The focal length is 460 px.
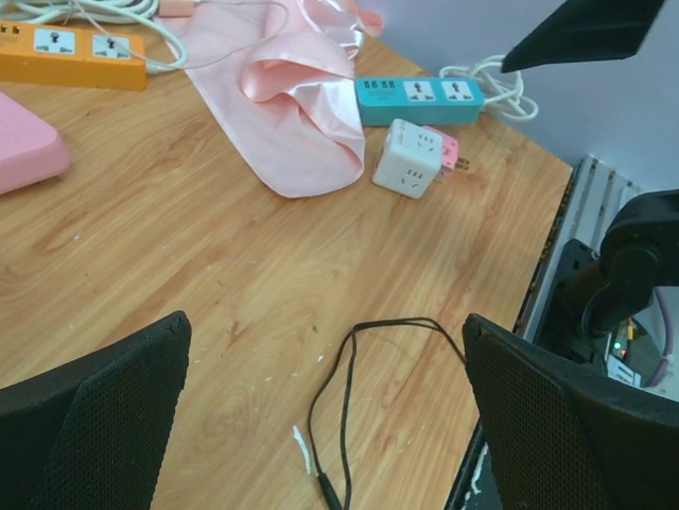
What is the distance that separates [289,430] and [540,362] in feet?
0.879

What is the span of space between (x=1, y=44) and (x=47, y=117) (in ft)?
0.242

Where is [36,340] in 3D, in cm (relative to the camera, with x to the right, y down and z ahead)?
(-20.9, 5.9, 30.6)

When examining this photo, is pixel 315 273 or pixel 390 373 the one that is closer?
pixel 390 373

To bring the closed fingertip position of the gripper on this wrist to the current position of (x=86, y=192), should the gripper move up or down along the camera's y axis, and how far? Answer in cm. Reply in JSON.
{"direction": "up", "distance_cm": 7.3}

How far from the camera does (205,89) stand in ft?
1.640

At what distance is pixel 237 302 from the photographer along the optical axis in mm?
373

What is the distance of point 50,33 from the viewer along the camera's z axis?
43.0 cm

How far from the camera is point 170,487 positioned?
286 mm

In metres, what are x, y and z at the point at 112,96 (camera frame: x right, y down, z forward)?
(-0.229, -0.160, 0.454)

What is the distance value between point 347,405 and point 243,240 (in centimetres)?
16.8

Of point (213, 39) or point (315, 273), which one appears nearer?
point (315, 273)

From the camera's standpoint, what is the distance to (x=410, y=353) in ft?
1.315

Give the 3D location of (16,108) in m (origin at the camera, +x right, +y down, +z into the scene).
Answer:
(-0.258, -0.116, 0.355)

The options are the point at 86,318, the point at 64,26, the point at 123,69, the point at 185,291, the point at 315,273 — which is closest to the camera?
the point at 86,318

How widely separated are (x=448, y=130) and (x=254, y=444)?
0.467m

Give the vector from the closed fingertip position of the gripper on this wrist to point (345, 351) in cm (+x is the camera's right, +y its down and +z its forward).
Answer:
(1.0, 6.0, 23.2)

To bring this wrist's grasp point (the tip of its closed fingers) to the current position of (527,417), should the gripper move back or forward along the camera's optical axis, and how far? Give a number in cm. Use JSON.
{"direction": "back", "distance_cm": 5.3}

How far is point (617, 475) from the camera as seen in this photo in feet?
0.218

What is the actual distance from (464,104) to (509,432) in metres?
0.518

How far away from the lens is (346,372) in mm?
370

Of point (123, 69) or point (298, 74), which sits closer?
point (123, 69)

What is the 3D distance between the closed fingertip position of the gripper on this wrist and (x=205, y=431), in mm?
210

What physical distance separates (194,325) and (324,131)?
272 millimetres

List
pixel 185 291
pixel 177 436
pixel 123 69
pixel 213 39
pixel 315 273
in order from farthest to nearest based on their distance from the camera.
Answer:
1. pixel 213 39
2. pixel 123 69
3. pixel 315 273
4. pixel 185 291
5. pixel 177 436

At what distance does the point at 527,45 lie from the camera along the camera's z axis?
282 millimetres

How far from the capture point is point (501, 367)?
0.366ft
